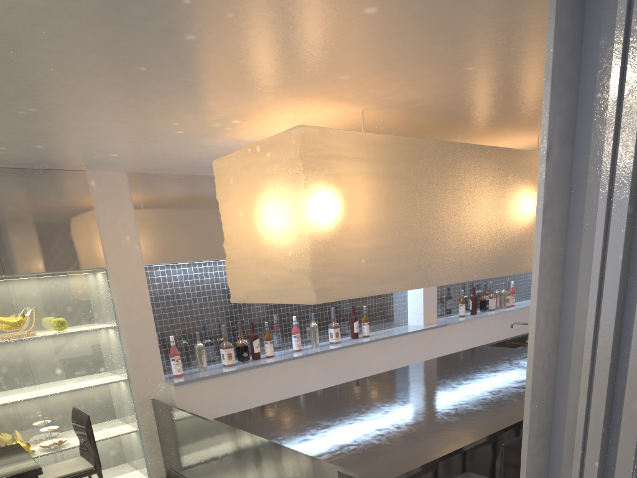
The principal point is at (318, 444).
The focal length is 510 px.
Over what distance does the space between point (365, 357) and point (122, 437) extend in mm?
1355

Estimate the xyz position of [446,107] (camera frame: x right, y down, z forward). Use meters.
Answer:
(0.36, -0.93, 1.42)

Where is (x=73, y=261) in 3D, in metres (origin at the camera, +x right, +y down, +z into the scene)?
(-0.90, -0.67, 1.88)

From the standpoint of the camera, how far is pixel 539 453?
81 cm

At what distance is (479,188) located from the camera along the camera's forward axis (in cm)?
169

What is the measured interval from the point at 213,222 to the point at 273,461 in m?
1.24

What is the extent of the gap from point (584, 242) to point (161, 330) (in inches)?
75.5

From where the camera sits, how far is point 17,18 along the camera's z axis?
75cm

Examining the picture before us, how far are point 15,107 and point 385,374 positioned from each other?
1.51m

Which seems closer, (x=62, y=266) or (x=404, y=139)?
(x=404, y=139)

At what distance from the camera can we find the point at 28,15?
747 mm

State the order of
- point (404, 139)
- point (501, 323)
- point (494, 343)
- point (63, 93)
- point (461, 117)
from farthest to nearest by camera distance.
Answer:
1. point (501, 323)
2. point (494, 343)
3. point (461, 117)
4. point (404, 139)
5. point (63, 93)

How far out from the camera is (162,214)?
6.73 feet

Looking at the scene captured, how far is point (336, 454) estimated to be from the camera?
4.47 ft

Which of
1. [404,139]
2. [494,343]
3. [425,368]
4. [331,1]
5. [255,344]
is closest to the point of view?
[331,1]

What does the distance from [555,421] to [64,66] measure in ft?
3.52

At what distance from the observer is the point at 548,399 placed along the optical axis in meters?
0.79

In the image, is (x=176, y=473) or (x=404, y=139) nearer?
(x=176, y=473)

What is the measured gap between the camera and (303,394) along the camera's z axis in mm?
1992

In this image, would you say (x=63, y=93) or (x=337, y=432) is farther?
(x=337, y=432)

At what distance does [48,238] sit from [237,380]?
90 centimetres

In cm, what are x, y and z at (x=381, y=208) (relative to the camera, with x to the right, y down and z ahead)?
(18, -67, 144)

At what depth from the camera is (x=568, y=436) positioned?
2.63 ft
